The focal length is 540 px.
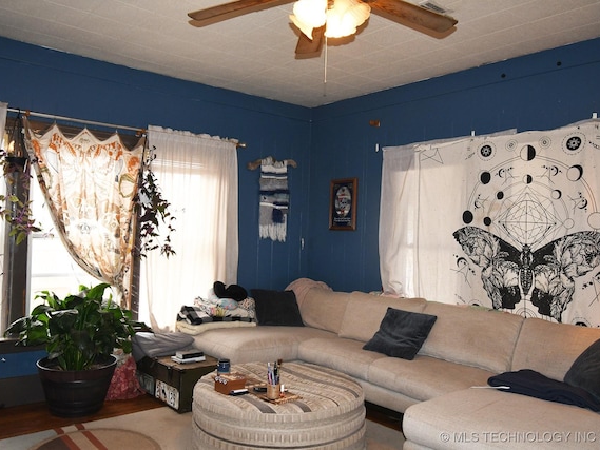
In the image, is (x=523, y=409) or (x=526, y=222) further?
(x=526, y=222)

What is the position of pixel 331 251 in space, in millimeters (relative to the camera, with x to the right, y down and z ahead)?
(322, 269, 5469)

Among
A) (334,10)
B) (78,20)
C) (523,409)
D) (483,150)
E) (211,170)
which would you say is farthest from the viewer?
(211,170)

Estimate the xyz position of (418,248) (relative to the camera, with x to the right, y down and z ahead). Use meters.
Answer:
(1.00, 0.20, 4.57)

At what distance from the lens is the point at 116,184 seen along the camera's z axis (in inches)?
173

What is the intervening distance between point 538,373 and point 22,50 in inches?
165

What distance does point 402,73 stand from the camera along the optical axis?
446cm

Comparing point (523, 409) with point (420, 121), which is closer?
point (523, 409)

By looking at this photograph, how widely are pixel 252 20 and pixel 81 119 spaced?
5.63 ft

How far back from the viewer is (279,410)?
9.06ft

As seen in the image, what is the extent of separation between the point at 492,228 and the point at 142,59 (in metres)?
3.03

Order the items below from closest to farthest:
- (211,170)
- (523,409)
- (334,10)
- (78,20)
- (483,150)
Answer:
(334,10), (523,409), (78,20), (483,150), (211,170)

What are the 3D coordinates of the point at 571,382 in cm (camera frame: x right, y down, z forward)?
(150, 87, 298)

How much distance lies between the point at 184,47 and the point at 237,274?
223 cm

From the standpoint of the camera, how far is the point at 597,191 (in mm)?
3531

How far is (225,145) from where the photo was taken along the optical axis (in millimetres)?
5011

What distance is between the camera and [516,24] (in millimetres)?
3399

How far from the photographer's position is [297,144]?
5703 millimetres

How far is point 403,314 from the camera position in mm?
4073

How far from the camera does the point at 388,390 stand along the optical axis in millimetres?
3568

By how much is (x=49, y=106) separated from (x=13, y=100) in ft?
0.82

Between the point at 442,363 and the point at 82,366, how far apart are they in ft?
8.16

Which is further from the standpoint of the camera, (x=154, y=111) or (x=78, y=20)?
(x=154, y=111)
